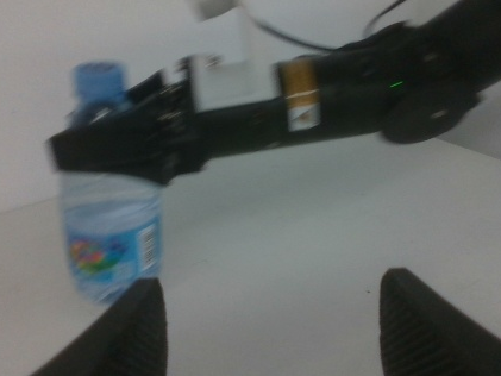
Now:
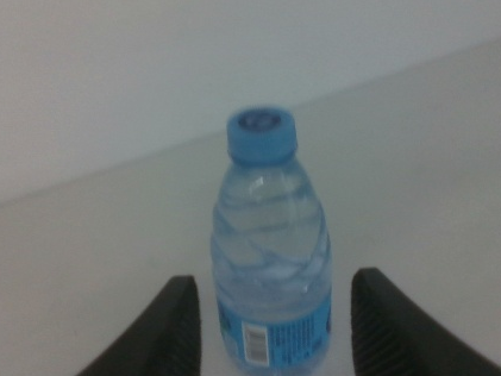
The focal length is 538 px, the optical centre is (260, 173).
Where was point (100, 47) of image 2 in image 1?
out of view
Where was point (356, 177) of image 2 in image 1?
[205, 219]
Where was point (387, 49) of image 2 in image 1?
hidden
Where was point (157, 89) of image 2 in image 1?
[33, 147]
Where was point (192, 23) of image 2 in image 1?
[65, 92]
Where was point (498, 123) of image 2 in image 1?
[323, 178]
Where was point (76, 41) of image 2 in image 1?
out of view
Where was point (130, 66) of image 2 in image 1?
[8, 126]
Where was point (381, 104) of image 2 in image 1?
[235, 164]
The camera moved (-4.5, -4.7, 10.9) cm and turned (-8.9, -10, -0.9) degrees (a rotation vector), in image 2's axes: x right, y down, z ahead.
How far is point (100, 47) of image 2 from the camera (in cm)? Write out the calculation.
In image 1: out of view, so can't triangulate
Depth by eye: about 46.7 cm
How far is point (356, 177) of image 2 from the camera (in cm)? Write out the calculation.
In image 1: (205, 219)
Lens distortion: small
Corrected for the turn = (205, 219) rotated by (8.9, 10, 0.9) degrees = (299, 135)
Parallax in x = 299 - 356 = -57 px
Pixels from centre = 299 - 260 = 39 px
Depth = (focal length * move right - pixels from centre * move ahead) / parallax = (538 * (-4.5) - 39 * 10.9) / (-57) = (-2421 - 425.1) / (-57) = -2846.1 / (-57) = 49.9 cm
